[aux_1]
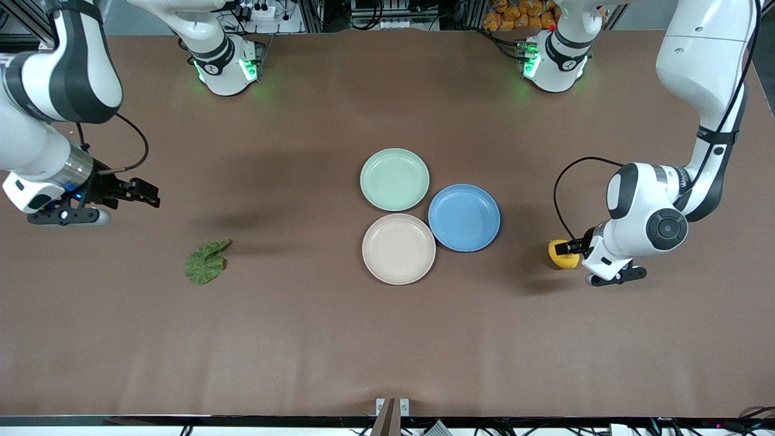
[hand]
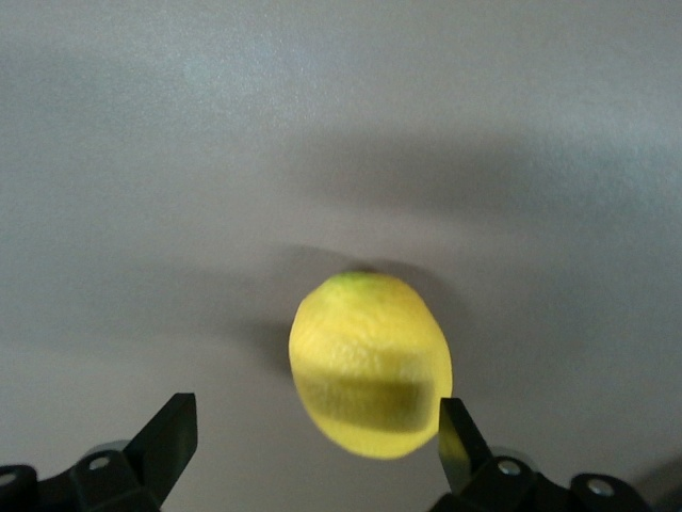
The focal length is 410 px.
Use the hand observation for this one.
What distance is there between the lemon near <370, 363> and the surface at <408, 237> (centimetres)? ~6.7 cm
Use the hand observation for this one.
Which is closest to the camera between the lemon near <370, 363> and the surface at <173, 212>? the lemon near <370, 363>
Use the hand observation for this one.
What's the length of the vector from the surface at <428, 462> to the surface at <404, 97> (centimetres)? ~18.9 cm
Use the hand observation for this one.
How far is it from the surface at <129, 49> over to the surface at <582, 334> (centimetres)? ~24.1 cm
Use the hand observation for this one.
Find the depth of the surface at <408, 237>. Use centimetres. ~18.9 cm
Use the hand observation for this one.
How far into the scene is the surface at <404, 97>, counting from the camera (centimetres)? ~17.1 cm
